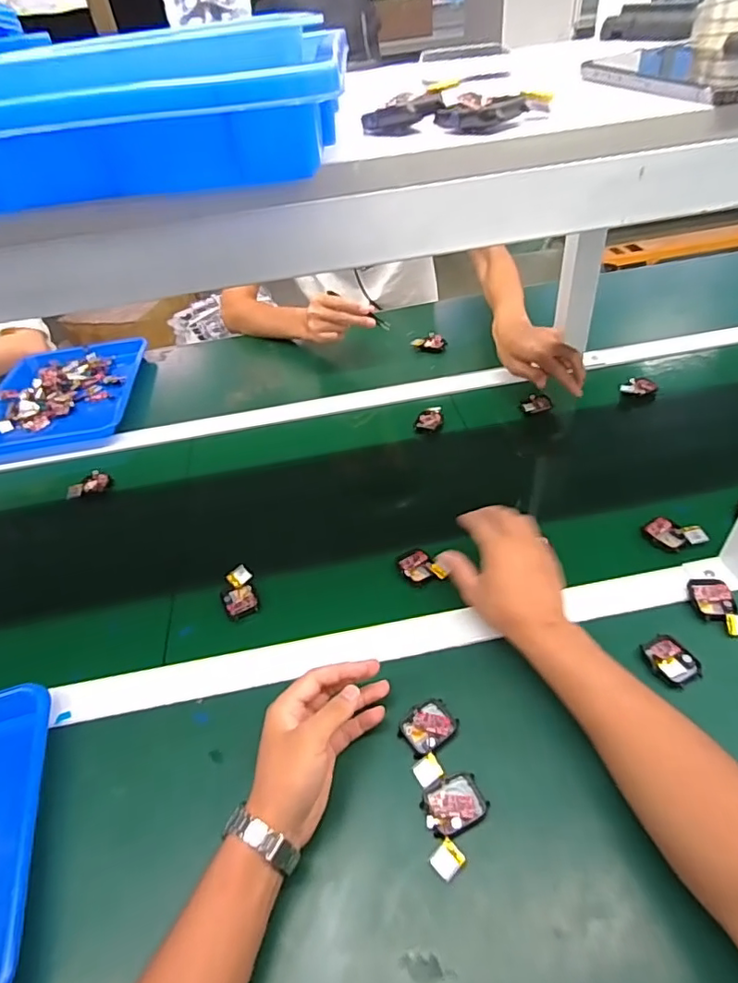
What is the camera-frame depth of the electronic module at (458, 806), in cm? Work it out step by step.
Edges: (425, 824), (481, 792)
Actual size across the view ≈ 5.0 cm
Apparent size = √((481 - 425)² + (824 - 792)²) = 64 px
Focal length ≈ 550 px
Distance from the camera = focal length · actual size / apparent size = 550 · 5.0 / 64 = 43.0 cm
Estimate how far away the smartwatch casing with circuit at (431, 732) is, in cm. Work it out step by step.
Edges: (407, 743), (449, 711)
Actual size across the view ≈ 4.6 cm
Apparent size = √((449 - 407)² + (743 - 711)²) = 53 px
Distance from the camera = focal length · actual size / apparent size = 550 · 4.6 / 53 = 47.7 cm
